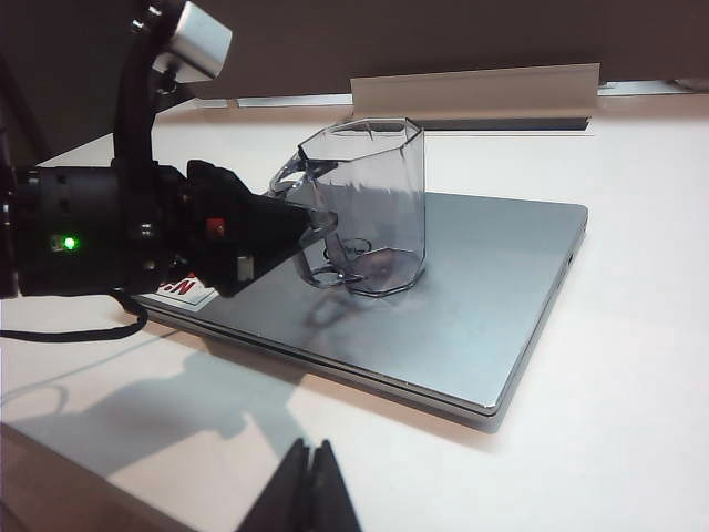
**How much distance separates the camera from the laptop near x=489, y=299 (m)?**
Somewhere near 0.327 m.

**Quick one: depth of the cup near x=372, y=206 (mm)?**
Depth: 302 mm.

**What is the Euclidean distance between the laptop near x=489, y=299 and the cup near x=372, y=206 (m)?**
About 0.098 m.

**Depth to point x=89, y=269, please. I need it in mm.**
About 218 mm.

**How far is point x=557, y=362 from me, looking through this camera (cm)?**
About 29.8 cm.

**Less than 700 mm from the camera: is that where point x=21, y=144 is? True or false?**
False

